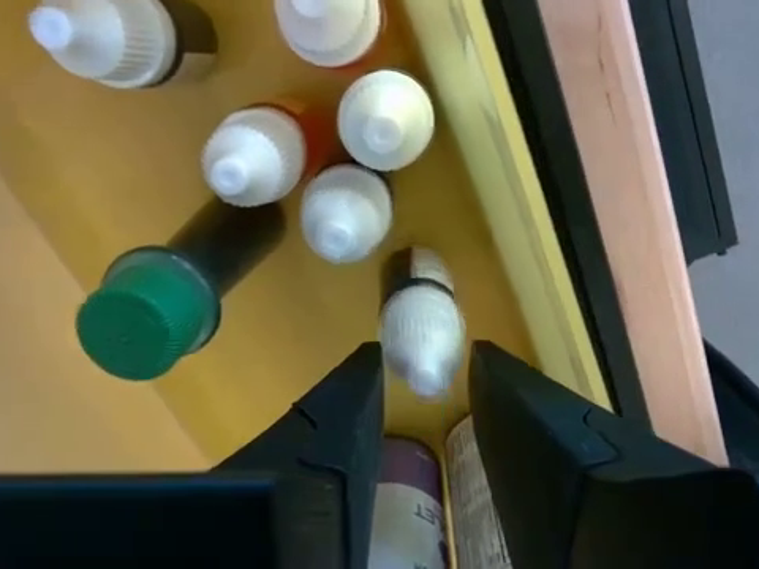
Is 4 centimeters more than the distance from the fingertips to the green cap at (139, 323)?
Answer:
no
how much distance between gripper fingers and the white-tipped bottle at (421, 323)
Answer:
Something like 0.5 inches.
